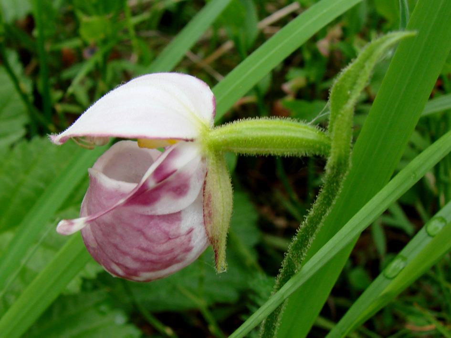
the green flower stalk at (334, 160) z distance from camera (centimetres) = 7.5
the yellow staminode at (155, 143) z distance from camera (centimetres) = 8.6
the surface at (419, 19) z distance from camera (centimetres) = 8.2
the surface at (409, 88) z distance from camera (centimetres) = 8.3
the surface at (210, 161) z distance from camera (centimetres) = 8.1
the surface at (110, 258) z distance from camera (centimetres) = 7.9
